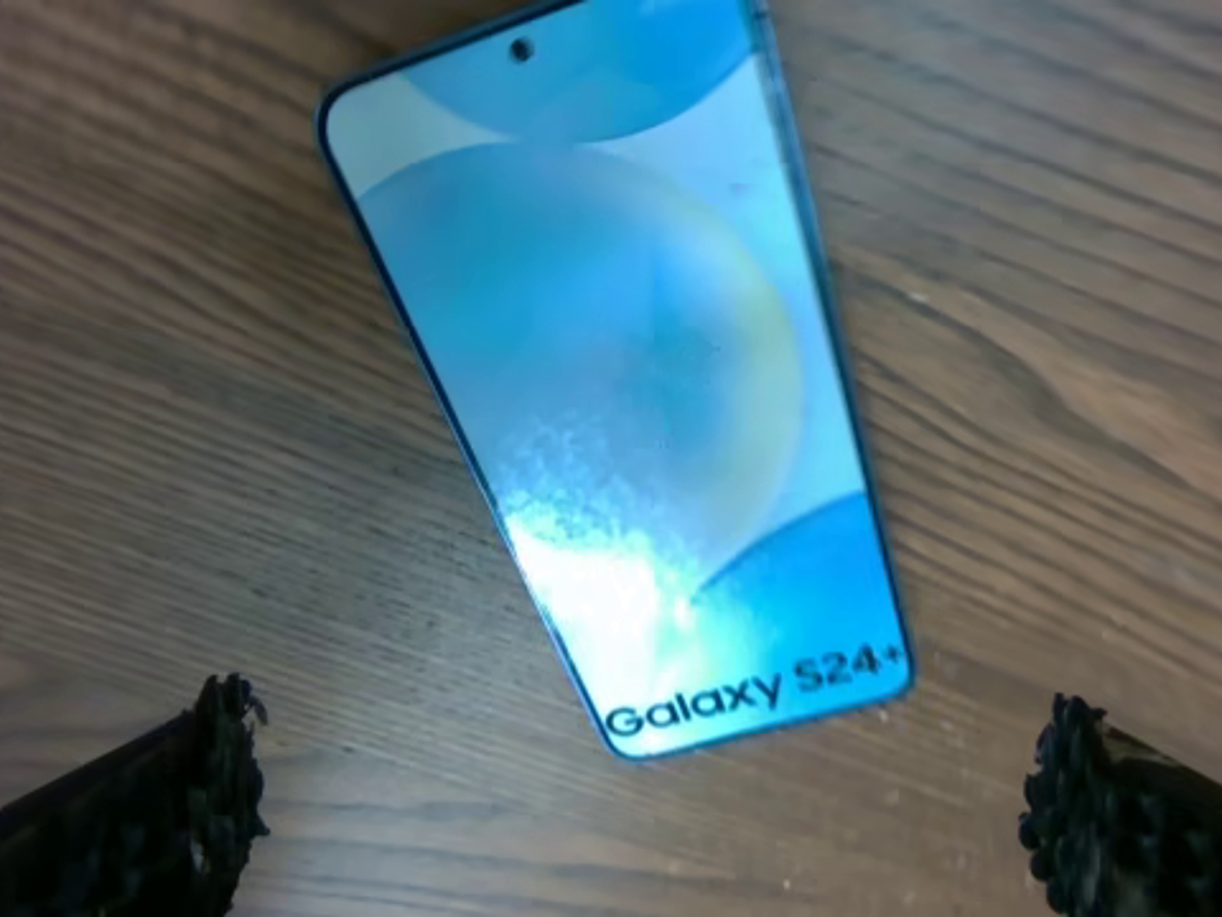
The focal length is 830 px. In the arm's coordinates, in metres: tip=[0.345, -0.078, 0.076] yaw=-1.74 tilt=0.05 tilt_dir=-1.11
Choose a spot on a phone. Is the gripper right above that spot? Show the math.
Phone: pixel (566, 156)
Going straight down, the gripper lands at: (636, 471)
Gap right in the picture ≈ -0.012 m
Gap up in the picture ≈ 0.059 m
Picture right, in the arm's axes = (cos(yaw), sin(yaw)) = (cos(-1.74), sin(-1.74)) = (-0.168, -0.986)
Picture up, in the arm's axes = (-sin(yaw), cos(yaw)) = (0.986, -0.168)
Move = gap right × picture right + gap up × picture up = -0.012 × (-0.168, -0.986) + 0.059 × (0.986, -0.168) = (0.060, 0.002) m
Goal = tip + move = (0.345, -0.078) + (0.060, 0.002) = (0.405, -0.076) m
Length of the move = √(0.060² + 0.002²) = 0.060 m
Lined up (within 0.02 m)? 0.060 ≥ 0.02, so no
